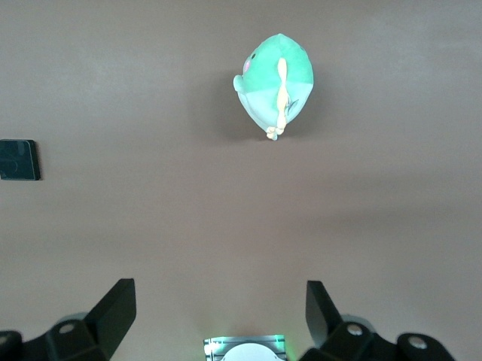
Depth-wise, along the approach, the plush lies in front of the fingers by 25.2 centimetres.
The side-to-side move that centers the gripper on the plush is 5.5 centimetres right.
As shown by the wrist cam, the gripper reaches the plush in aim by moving up.
